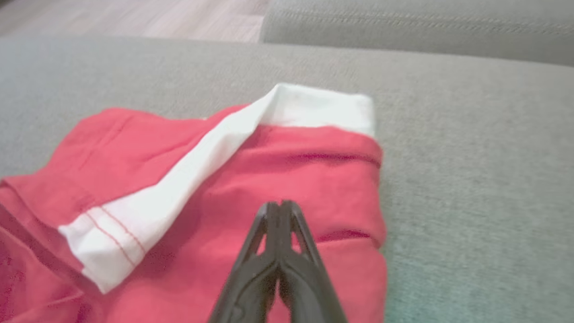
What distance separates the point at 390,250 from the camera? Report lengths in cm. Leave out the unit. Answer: 15.1
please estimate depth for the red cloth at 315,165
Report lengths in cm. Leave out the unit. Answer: 14.1
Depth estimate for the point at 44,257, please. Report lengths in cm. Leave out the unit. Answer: 11.2
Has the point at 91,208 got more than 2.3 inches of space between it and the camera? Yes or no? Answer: yes
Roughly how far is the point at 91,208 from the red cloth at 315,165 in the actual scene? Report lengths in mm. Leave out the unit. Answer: 89
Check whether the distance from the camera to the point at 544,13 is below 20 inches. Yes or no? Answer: yes
